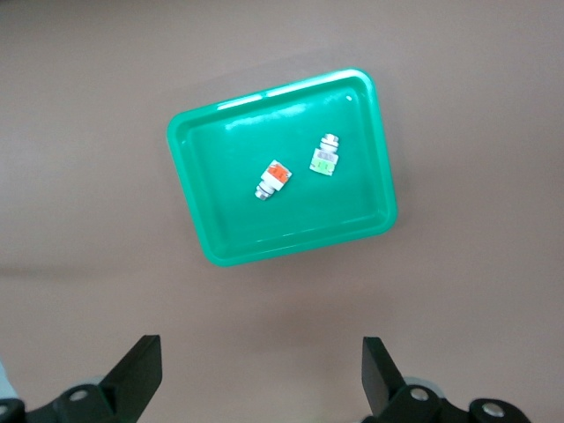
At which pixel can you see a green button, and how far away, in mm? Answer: Can't see any green button
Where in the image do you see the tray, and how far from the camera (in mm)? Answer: (228, 159), 573 mm
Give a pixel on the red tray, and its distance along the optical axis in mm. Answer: Not found
